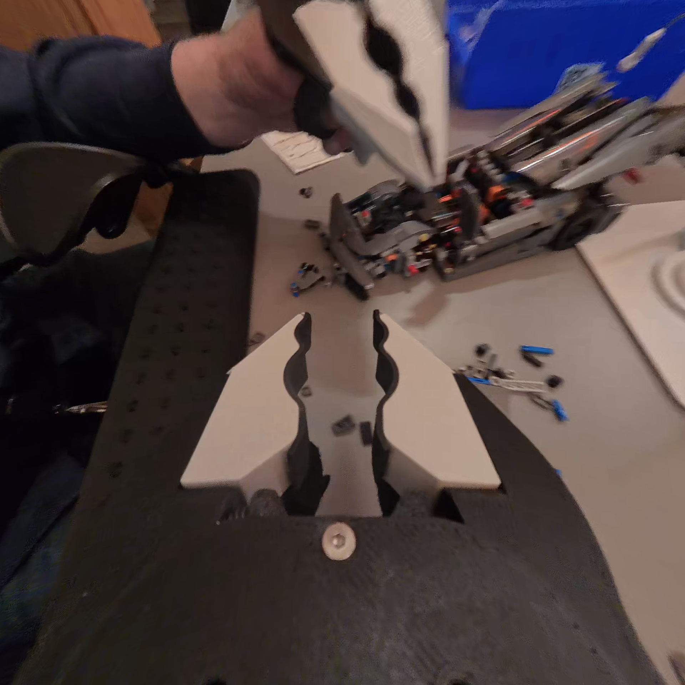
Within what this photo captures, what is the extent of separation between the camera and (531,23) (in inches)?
12.81

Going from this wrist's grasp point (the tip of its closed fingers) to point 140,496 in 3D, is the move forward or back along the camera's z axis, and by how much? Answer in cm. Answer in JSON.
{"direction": "back", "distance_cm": 9.3}

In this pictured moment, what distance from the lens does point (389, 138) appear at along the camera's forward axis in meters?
0.139

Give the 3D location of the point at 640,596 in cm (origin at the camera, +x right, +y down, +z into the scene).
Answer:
(17.1, 14.5, 16.4)

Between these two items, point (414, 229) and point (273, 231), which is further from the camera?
point (273, 231)

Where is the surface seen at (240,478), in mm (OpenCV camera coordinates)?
(-22, 30, 63)

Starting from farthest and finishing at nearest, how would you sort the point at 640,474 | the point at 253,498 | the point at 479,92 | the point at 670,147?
1. the point at 479,92
2. the point at 670,147
3. the point at 640,474
4. the point at 253,498

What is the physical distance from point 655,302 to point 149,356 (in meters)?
0.427

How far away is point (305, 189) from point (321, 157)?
7.0cm

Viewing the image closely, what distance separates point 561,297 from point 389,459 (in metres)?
0.275

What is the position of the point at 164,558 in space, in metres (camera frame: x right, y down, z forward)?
(-0.029, 0.035, 0.047)

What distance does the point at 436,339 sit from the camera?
0.247 metres

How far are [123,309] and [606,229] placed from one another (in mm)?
580

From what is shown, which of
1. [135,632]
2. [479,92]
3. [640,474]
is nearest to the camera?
[135,632]

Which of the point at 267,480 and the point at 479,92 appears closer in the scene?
the point at 267,480

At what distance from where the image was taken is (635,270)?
10.44 inches

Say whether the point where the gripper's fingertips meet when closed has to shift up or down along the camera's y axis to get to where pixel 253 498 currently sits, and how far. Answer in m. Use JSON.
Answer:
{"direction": "down", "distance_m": 0.049}

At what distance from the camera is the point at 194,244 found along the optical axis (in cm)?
28.2

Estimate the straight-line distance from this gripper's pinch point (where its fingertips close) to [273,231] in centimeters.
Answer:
21.1

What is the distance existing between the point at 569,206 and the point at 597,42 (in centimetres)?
28.2

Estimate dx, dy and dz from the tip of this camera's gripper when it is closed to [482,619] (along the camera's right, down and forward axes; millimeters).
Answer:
(20, 55, -111)

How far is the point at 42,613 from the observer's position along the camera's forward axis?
25.5cm

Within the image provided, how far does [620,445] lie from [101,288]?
1.956ft

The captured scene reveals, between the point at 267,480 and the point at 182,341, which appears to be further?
the point at 182,341

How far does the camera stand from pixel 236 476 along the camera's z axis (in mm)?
63

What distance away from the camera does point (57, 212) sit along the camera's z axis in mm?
212

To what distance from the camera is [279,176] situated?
1.182 ft
